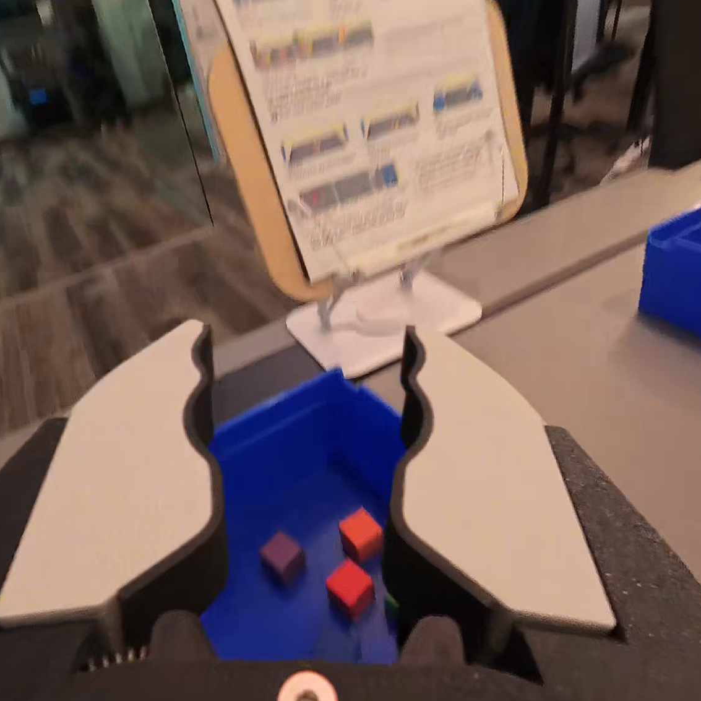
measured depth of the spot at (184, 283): 2.40 m
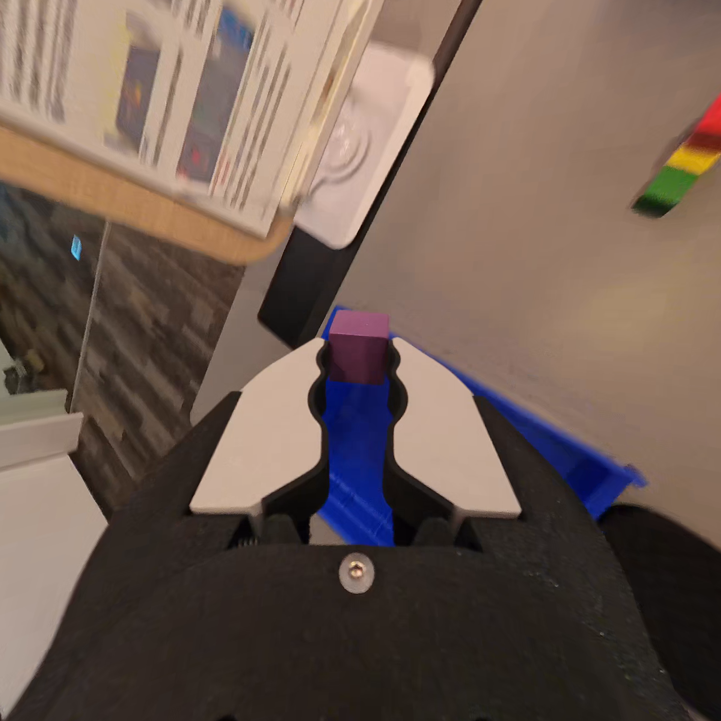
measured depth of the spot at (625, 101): 0.27 m
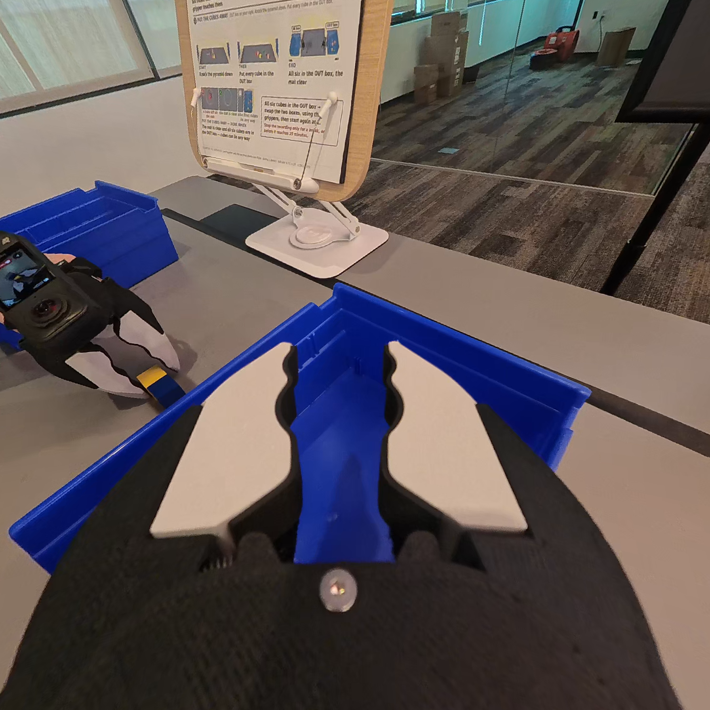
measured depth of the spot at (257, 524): 0.07 m
